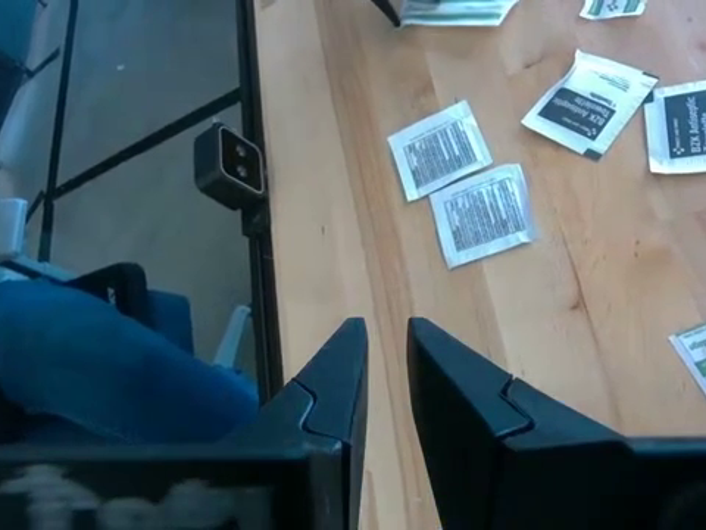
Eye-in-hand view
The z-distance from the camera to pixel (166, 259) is 159.7 centimetres.
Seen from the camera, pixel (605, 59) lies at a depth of 27.3 centimetres.
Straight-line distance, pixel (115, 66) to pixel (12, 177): 76.2 centimetres.
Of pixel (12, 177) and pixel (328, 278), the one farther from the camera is pixel (12, 177).
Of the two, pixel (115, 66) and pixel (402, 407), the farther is pixel (115, 66).
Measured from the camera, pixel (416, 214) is 30.3 centimetres away.
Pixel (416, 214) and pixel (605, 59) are 13.9 centimetres apart.
